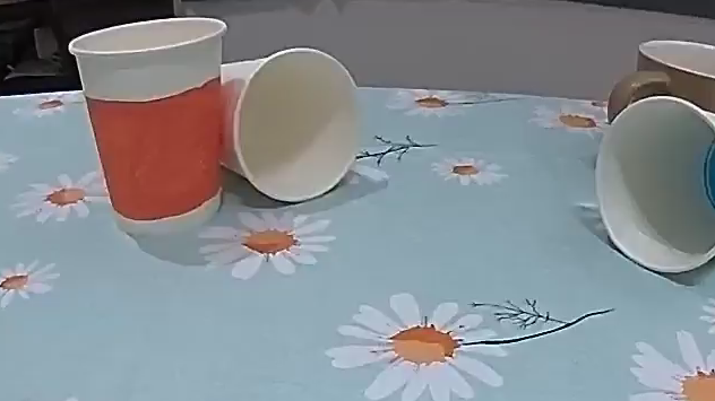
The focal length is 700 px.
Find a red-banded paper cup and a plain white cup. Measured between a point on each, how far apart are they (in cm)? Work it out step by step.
Red-banded paper cup: pixel (151, 80), depth ≈ 26.4 cm
Plain white cup: pixel (289, 106), depth ≈ 32.6 cm
Difference across the image ≈ 5.0 cm
Depth difference = 32.6 - 26.4 = 6.2 cm
Straight-line distance = sqrt(difference across the image^2 + depth difference^2) = sqrt(5.0^2 + 6.2^2) = 8.0 cm
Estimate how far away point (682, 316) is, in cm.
25.4
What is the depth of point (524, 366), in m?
0.229
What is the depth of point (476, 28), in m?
0.963
